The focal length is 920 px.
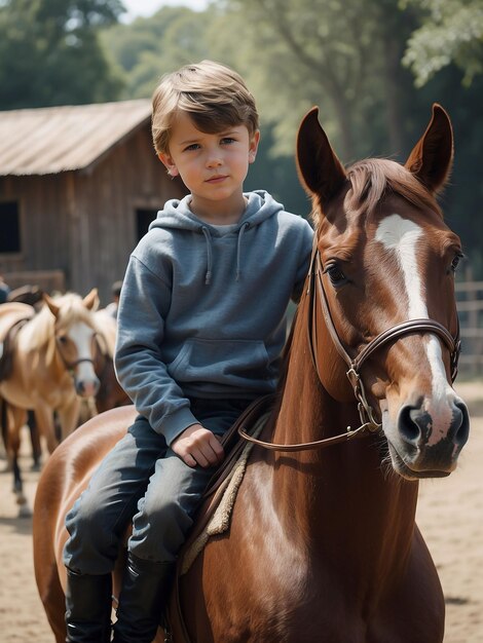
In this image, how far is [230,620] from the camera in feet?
8.02

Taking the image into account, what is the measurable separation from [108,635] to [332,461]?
1.07 meters

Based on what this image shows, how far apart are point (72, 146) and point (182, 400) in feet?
54.2

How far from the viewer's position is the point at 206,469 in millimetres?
2727

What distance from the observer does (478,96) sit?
31281mm

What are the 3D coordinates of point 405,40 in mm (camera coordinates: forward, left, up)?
(31844, -5654, 9695)

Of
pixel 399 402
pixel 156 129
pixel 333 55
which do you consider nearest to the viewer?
pixel 399 402

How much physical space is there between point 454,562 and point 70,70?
1402 inches

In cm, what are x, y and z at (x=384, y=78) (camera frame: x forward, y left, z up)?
(3247, -504, 855)

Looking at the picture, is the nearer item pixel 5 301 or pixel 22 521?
pixel 22 521

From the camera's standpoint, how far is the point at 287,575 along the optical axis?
2.36 metres

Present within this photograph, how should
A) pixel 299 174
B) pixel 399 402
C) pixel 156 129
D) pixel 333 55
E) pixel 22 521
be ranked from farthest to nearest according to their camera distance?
pixel 333 55 → pixel 22 521 → pixel 156 129 → pixel 299 174 → pixel 399 402

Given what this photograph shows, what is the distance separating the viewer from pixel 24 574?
22.7 ft

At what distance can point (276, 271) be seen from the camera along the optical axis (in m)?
2.84

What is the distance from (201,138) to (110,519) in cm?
118

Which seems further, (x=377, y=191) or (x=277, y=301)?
(x=277, y=301)

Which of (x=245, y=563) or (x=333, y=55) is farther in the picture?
(x=333, y=55)

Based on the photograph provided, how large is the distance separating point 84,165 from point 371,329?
15588 mm

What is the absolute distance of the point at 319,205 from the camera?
2443 mm

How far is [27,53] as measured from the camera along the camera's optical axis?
3853cm

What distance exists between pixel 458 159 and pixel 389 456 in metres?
31.4

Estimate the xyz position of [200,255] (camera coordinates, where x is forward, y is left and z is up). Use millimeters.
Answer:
(2803, 123, 201)

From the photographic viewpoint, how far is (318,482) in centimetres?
242
